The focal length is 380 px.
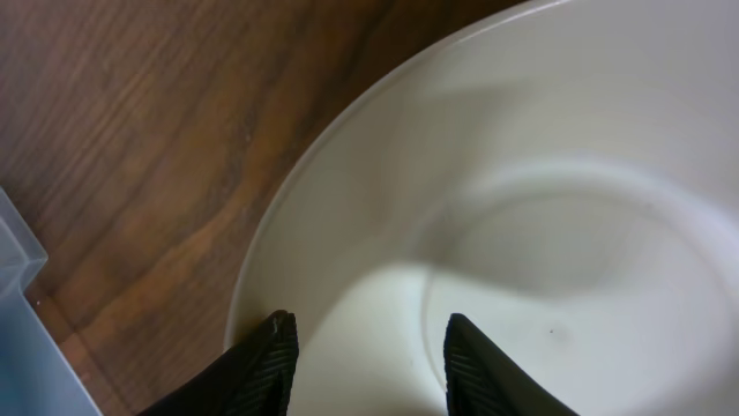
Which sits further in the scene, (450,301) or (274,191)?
(274,191)

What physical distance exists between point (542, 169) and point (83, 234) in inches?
8.31

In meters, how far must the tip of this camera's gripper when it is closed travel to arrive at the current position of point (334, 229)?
0.034

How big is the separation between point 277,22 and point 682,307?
0.171 metres

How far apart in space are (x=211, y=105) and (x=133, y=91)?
0.045 m

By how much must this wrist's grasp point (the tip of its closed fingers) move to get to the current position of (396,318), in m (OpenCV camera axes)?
(0.011, 0.003, 0.033)

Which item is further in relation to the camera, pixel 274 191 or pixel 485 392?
pixel 274 191

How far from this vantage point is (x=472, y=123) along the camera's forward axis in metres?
0.107

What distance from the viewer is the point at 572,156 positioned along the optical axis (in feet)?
0.369

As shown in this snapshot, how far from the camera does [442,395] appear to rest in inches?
5.25

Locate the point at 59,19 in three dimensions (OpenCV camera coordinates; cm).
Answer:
(-15.1, -9.2, 18.3)

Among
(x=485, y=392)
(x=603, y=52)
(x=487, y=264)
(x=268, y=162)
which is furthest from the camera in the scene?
(x=268, y=162)

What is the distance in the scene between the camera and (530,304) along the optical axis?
12.3 centimetres

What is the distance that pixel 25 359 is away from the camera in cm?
19.0

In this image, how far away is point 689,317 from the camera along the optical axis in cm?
11.0

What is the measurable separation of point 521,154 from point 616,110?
0.089ft

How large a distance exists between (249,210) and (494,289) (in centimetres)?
10.1

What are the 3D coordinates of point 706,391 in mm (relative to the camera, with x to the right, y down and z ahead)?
(102, 56, 112)

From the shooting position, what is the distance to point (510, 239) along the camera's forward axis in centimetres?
12.2

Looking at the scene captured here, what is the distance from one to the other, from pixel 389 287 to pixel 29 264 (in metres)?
0.191

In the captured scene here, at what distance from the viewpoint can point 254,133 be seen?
15.6cm

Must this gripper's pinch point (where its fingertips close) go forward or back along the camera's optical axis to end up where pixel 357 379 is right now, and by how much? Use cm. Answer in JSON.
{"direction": "forward", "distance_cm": 2.8}

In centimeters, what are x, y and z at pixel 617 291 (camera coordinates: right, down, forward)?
(7.8, 2.6, 11.5)

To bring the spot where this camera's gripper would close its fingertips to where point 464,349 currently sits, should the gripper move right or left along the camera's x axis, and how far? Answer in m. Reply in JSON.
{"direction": "right", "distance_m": 0.021}

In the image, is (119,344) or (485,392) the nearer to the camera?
(485,392)

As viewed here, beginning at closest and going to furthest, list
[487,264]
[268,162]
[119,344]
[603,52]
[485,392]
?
[485,392] → [603,52] → [487,264] → [268,162] → [119,344]

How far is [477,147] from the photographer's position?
0.369 ft
